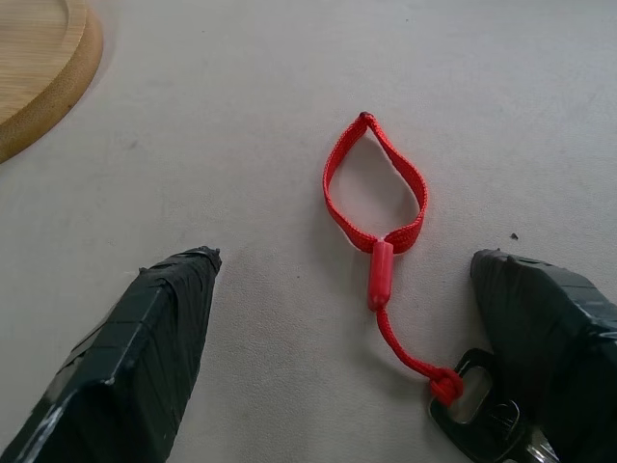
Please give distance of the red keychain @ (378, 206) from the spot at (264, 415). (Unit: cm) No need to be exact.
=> 7 centimeters
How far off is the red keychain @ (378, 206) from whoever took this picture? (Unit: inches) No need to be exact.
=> 5 inches
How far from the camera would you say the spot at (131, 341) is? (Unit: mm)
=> 60 millimeters
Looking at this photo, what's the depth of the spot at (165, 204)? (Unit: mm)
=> 127 millimeters
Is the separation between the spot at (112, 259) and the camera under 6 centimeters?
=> no
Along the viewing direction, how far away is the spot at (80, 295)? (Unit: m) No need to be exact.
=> 0.11 meters
